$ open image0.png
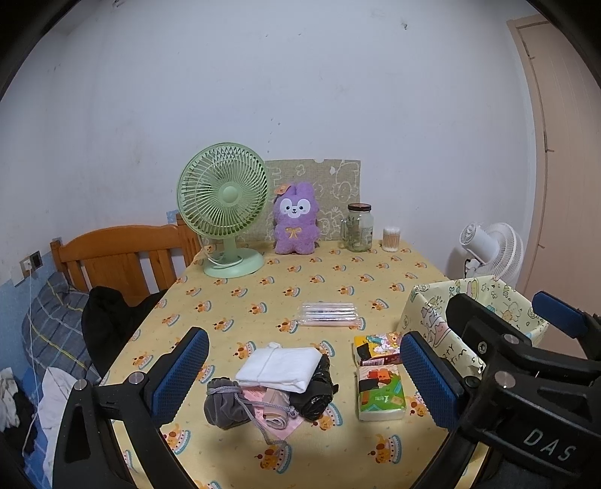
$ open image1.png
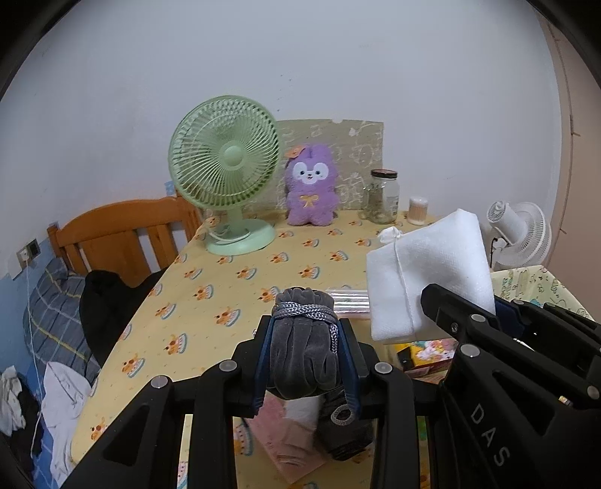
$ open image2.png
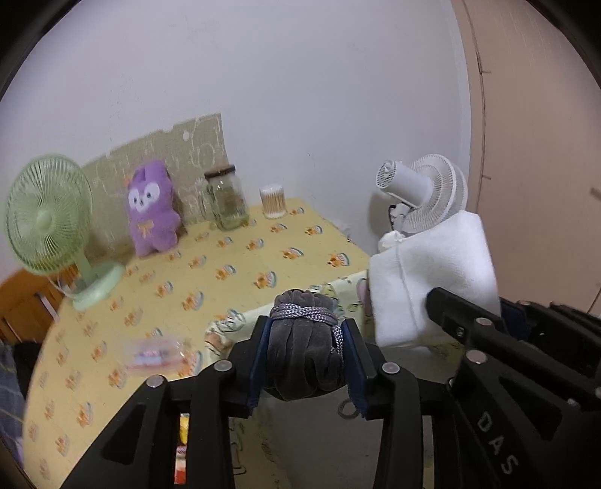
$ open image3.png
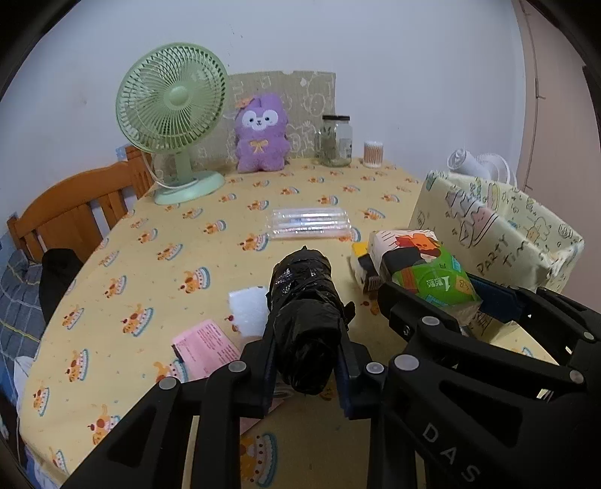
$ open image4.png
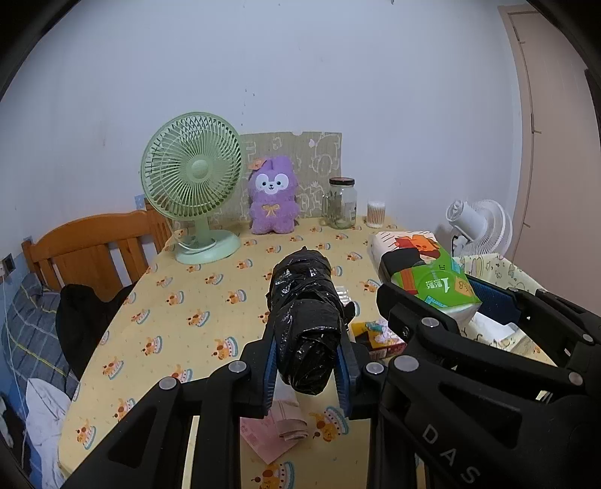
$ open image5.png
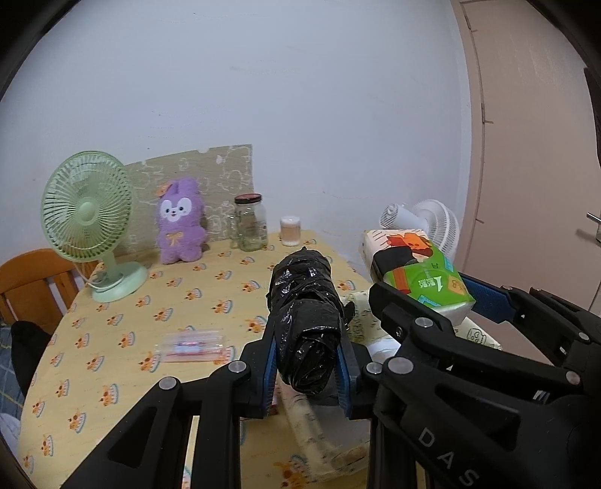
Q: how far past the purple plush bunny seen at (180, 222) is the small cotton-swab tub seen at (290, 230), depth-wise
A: The small cotton-swab tub seen at (290, 230) sits 98 millimetres further back.
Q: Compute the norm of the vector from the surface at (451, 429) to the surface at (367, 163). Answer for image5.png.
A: Close to 834 millimetres.
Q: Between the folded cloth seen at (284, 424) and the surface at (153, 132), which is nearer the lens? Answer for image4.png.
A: The folded cloth seen at (284, 424).
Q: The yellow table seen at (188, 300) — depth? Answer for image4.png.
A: Estimated at 372 millimetres.
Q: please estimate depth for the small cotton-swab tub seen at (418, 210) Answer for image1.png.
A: I'd say 578 millimetres.
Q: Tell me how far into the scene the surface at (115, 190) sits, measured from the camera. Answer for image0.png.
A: 658 millimetres.
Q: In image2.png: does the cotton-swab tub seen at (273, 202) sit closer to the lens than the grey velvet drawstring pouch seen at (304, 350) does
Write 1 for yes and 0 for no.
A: 0
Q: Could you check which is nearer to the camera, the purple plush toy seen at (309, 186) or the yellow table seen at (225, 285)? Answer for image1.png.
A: It looks like the yellow table is nearer.
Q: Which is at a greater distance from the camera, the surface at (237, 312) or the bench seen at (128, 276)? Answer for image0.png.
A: Farther: the bench seen at (128, 276)
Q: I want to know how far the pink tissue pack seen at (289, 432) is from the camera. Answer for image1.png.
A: About 158 millimetres from the camera.
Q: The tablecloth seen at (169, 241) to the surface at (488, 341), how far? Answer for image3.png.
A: Around 395 millimetres.
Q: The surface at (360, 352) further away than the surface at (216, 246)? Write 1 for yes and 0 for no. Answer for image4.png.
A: 0
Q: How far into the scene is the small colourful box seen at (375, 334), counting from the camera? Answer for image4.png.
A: Close to 270 millimetres.
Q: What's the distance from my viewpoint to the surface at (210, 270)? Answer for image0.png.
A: Around 589 millimetres.
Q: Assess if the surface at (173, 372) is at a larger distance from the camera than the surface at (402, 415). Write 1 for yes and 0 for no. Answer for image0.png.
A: 0
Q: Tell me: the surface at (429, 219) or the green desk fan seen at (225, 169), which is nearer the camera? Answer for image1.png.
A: The green desk fan seen at (225, 169) is in front.
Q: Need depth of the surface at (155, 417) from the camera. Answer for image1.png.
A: It's about 45 millimetres away.
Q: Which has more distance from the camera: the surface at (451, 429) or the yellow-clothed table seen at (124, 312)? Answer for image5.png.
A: the yellow-clothed table seen at (124, 312)
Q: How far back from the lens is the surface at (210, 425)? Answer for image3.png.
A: Roughly 46 millimetres from the viewpoint.
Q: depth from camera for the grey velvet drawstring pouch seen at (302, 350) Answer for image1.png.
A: Roughly 101 millimetres.
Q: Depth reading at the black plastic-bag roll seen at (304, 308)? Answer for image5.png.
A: Somewhere near 104 millimetres.
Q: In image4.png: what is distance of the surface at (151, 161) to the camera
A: Roughly 323 millimetres.
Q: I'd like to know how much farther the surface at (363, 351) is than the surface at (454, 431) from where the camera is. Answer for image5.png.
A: It's 55 millimetres farther away.
